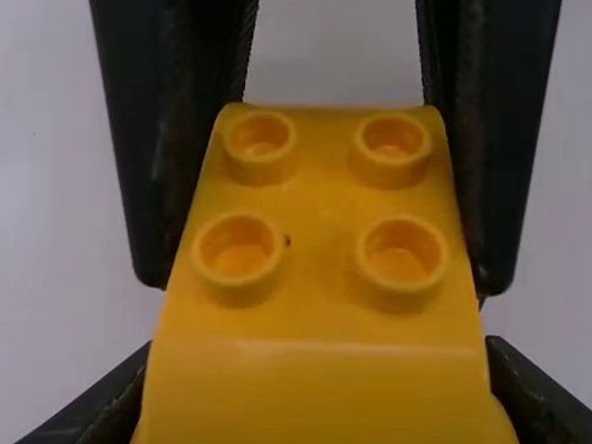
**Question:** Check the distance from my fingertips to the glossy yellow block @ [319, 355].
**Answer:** About 1.8 in.

